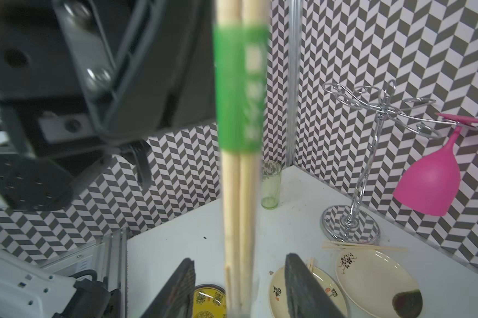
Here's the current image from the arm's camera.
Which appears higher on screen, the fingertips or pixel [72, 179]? pixel [72, 179]
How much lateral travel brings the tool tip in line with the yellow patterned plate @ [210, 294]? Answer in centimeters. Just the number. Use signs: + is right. -4.6
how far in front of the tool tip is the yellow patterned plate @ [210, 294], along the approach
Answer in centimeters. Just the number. 18.3
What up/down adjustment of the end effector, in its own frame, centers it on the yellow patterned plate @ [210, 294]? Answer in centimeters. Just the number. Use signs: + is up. -34.8
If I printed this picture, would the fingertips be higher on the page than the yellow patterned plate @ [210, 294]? yes
